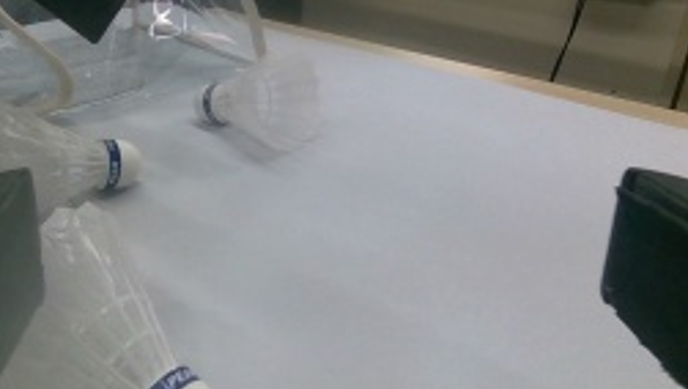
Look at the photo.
What's the distance from my viewpoint to pixel x=275, y=198 in centimetres? Digits only.

30.6

What's the distance from my viewpoint to pixel x=248, y=20 in centimetres? Digits only.

47.1

What's the distance from my viewpoint to pixel x=437, y=110 in centimetres? Digits only.

42.7

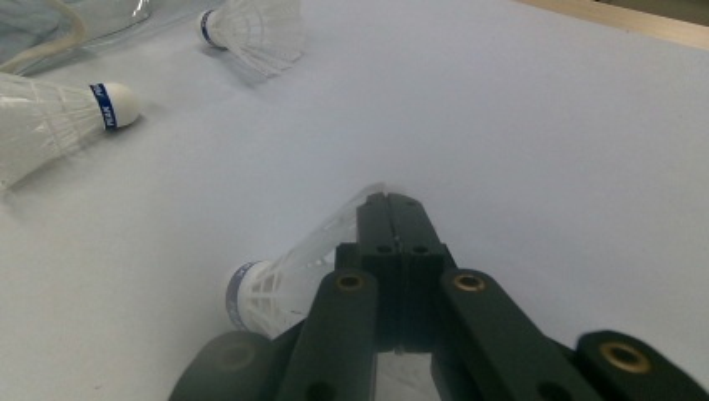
What's the distance from my viewpoint to pixel x=248, y=146 in centimetres? Digits only.

20.9

What's the distance from my viewpoint to pixel x=505, y=371 in centimetres? Digits only.

4.9

What's the distance from my viewpoint to pixel x=325, y=37 in centimetres? Digits only.

28.8

